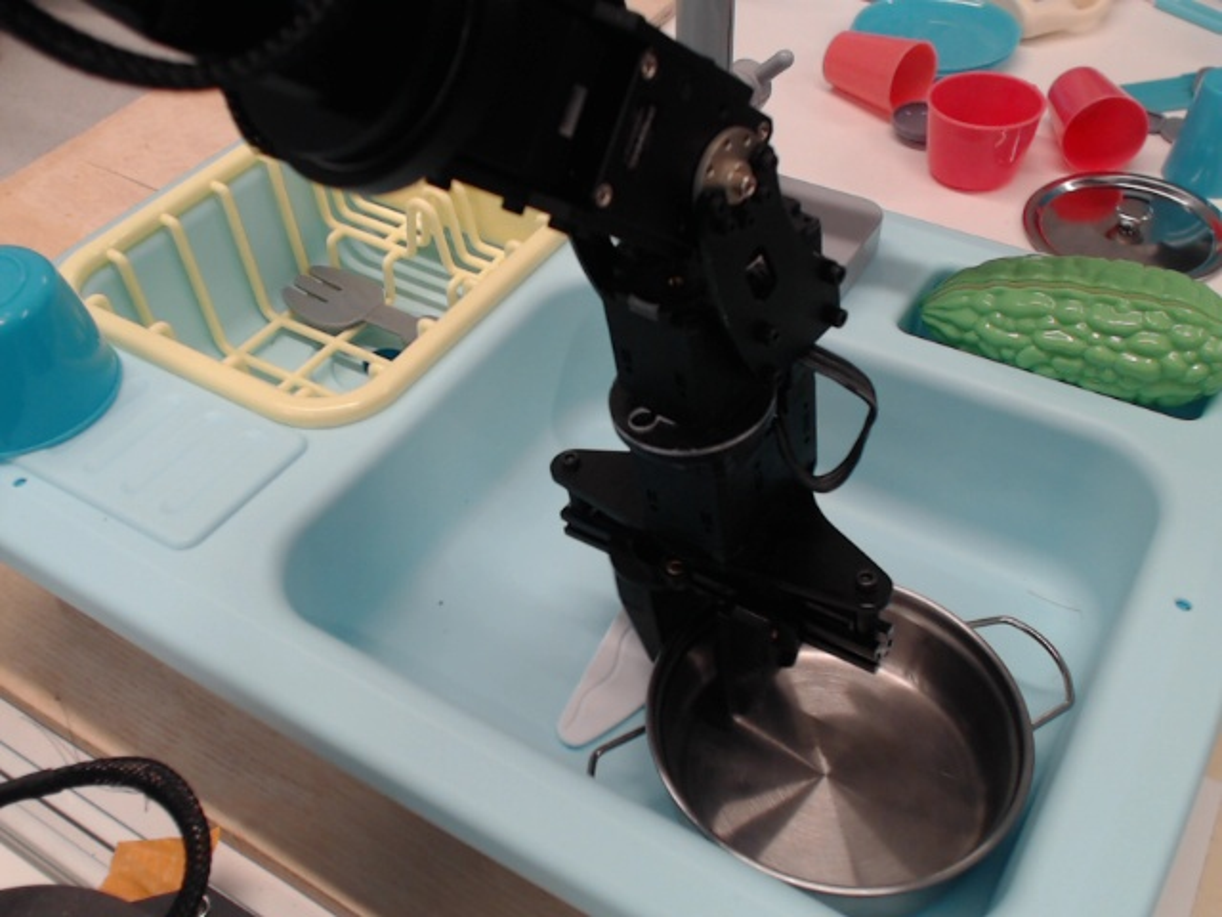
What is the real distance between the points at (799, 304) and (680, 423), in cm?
3.8
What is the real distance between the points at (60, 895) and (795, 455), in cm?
20.5
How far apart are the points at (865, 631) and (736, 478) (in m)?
0.055
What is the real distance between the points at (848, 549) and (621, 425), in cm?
6.9
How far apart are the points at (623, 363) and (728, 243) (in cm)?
5.3
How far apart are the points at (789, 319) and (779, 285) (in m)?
0.011
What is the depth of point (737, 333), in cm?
23.8
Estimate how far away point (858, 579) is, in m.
0.286
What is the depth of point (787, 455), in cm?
30.0
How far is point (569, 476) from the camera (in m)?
0.326
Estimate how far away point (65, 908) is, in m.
0.262
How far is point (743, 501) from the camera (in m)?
0.287
